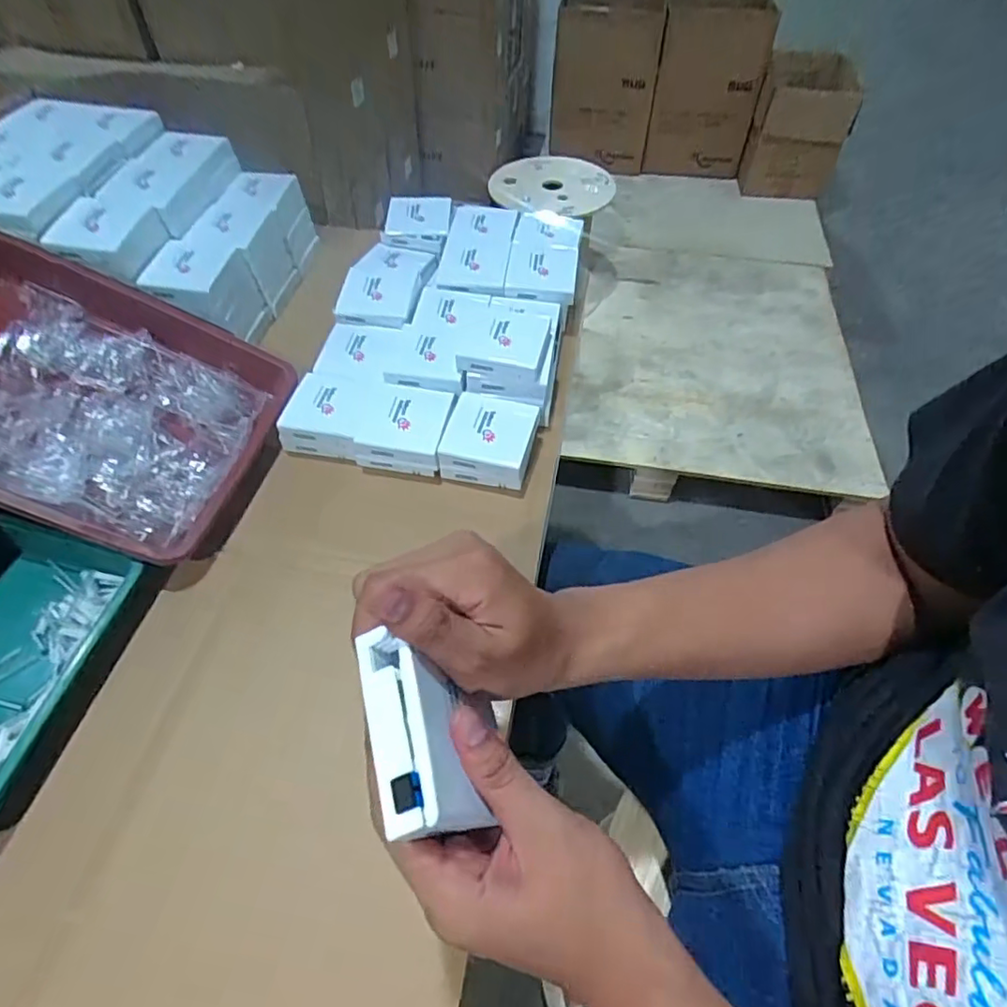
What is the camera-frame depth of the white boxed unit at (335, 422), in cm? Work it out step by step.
Edge pixels: (284, 450), (378, 383)
Actual size across the line of sight ≈ 12.4 cm
Apparent size = √((378 - 284)² + (450 - 383)²) = 115 px
Focal length ≈ 590 px
Distance from the camera = focal length · actual size / apparent size = 590 · 12.4 / 115 = 63.6 cm
